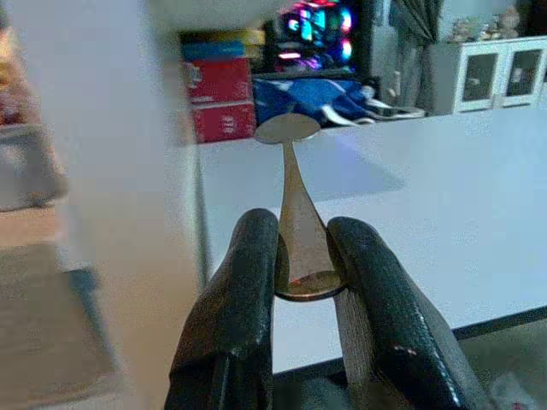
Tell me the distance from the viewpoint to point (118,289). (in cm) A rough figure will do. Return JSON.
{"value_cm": 29}
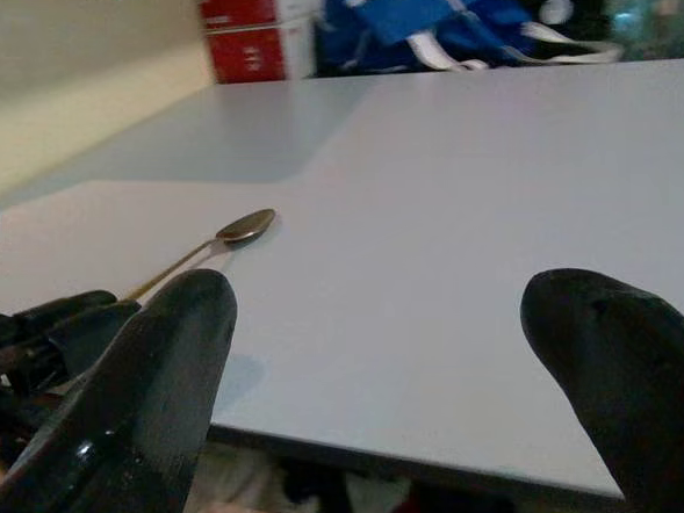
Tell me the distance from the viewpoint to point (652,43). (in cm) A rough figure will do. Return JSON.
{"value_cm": 100}
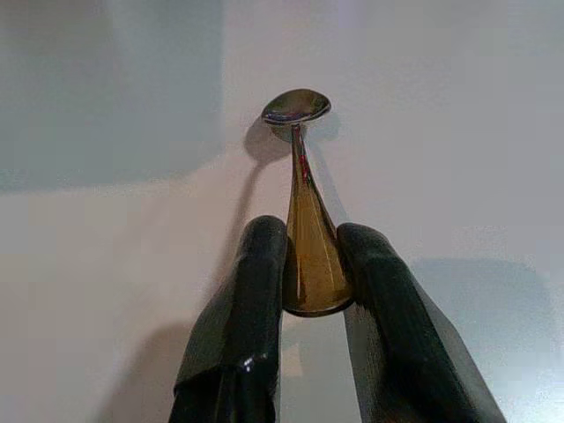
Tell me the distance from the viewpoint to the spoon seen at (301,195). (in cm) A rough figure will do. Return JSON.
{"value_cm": 12}
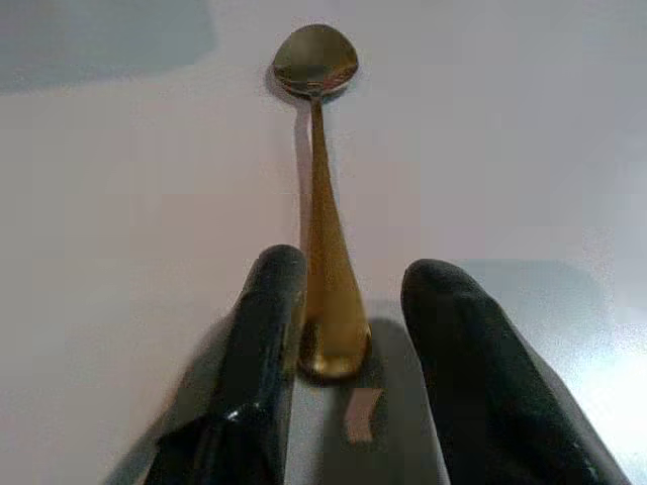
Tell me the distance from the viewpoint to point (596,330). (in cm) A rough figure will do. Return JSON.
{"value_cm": 11}
